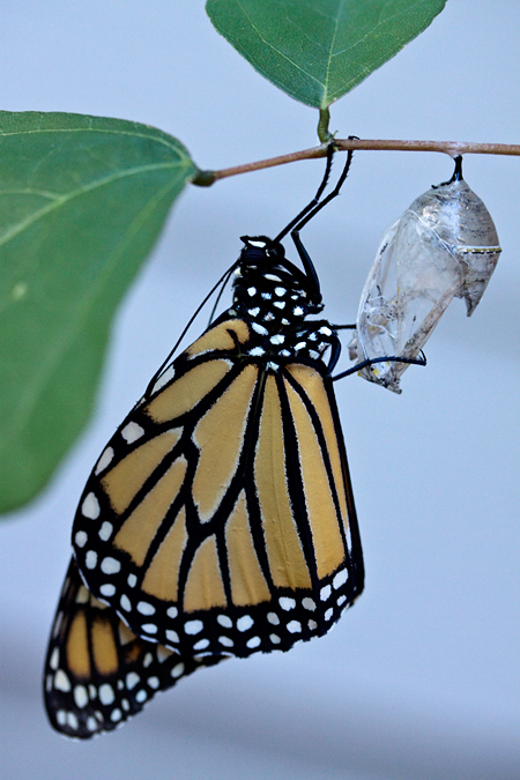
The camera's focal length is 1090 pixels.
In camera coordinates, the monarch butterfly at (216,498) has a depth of 13 cm.
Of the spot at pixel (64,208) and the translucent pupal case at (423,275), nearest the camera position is the spot at pixel (64,208).
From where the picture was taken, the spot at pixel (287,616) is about 13 cm away.
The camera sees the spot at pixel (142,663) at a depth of 14 cm.
